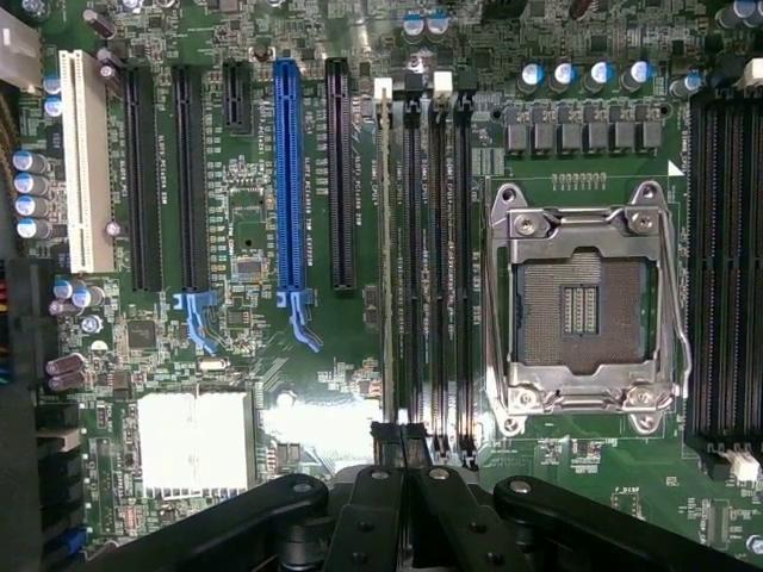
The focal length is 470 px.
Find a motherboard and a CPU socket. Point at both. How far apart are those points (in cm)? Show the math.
Motherboard: pixel (322, 219), depth ≈ 19.3 cm
CPU socket: pixel (584, 324), depth ≈ 18.9 cm
Difference in the image plane ≈ 11.5 cm
Depth difference = 19.3 - 18.9 = 0.4 cm
Total distance = √(difference in the image plane² + depth difference²) = √(11.5² + 0.4²) = 11.5 cm
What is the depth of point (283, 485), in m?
0.101
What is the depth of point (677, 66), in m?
0.184
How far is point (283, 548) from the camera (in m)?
0.094
